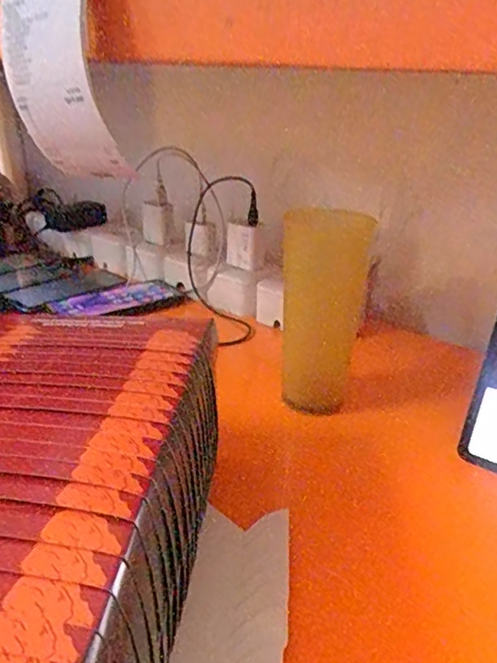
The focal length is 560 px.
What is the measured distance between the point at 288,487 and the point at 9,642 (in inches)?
14.71

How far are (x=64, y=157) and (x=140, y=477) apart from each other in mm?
283

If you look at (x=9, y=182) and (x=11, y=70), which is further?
(x=9, y=182)

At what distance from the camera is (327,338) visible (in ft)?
1.693

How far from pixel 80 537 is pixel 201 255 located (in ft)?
1.897

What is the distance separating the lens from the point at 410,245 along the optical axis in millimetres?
688

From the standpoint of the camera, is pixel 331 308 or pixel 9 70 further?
pixel 331 308

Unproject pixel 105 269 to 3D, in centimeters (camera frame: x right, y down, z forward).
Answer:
(-21.6, -9.2, 84.5)

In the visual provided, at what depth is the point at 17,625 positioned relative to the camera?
161 millimetres

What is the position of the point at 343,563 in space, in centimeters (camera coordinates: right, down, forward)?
(8.6, 20.9, 49.4)

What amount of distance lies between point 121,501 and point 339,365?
0.340 meters

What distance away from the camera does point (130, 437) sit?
247mm

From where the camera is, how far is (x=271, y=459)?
0.515m

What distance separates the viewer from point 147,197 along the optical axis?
78.0 cm

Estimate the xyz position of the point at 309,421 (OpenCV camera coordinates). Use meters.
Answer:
(0.056, 0.085, 0.519)

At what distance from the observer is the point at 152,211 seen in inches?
31.29

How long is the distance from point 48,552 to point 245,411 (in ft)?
1.144

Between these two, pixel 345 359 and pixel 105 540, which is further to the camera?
pixel 345 359

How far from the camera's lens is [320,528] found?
1.643 feet

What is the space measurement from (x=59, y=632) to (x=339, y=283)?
383 mm

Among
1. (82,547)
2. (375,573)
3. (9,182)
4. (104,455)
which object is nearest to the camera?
(82,547)

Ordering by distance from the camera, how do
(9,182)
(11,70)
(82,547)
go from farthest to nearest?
(9,182) → (11,70) → (82,547)

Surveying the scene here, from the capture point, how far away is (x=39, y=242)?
88.5 cm
